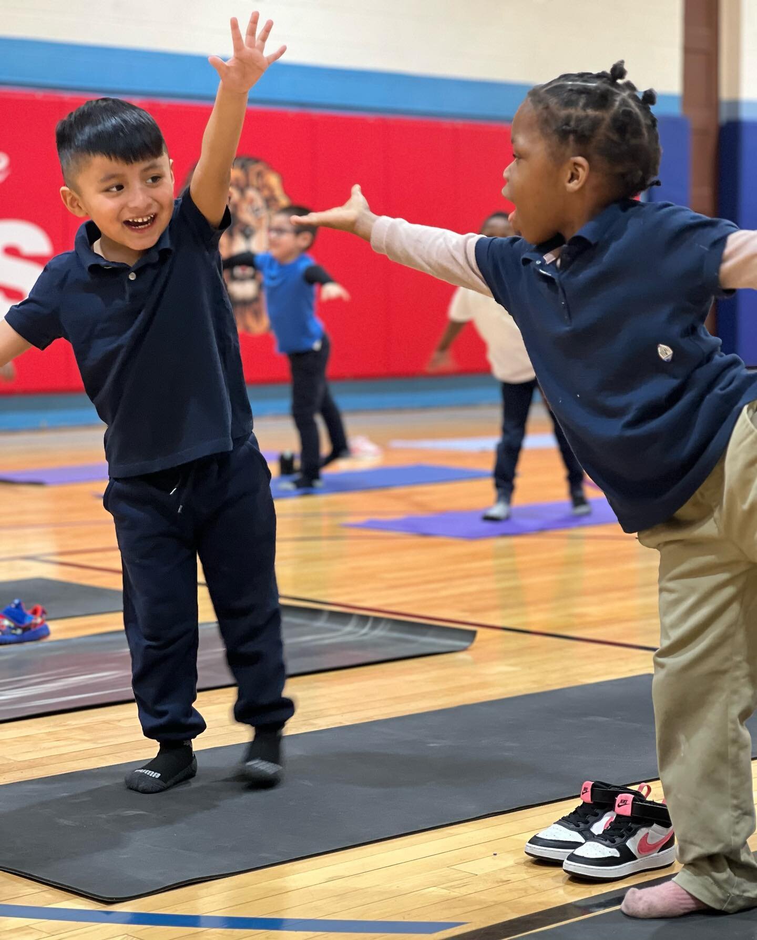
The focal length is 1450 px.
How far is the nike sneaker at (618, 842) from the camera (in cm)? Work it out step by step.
Edges: (564, 860), (675, 860)
Real span across the view ≈ 16.3 cm
Span in pixels = 675 − 564 = 111 px
Distance = focal length × real span / span in pixels = 1450 × 16.3 / 111 = 212.9 cm
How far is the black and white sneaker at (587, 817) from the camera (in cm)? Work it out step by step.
Edges: (543, 862), (642, 783)
Real span across the view ≈ 18.9 cm
Span in pixels = √((642 − 543)² + (862 − 783)²) = 127 px
Distance = focal length × real span / span in pixels = 1450 × 18.9 / 127 = 215.8 cm
